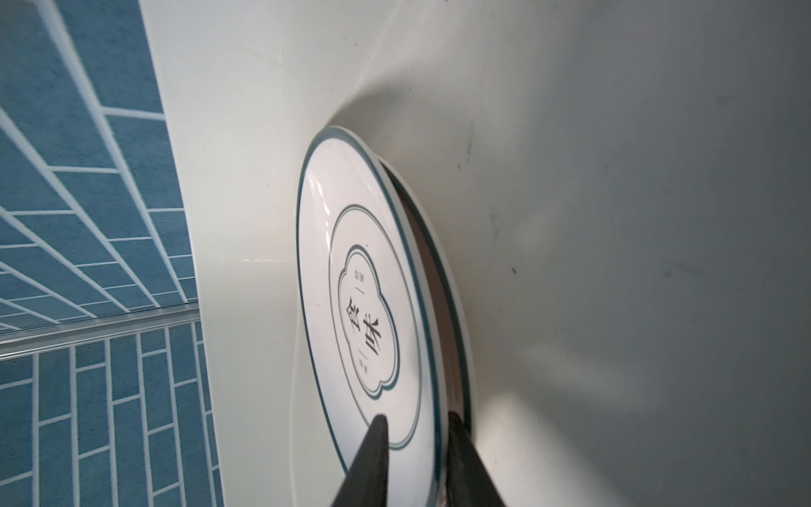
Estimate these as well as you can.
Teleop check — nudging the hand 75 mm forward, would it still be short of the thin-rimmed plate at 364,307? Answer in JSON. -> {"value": false}
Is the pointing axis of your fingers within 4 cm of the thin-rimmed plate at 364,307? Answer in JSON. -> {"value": true}
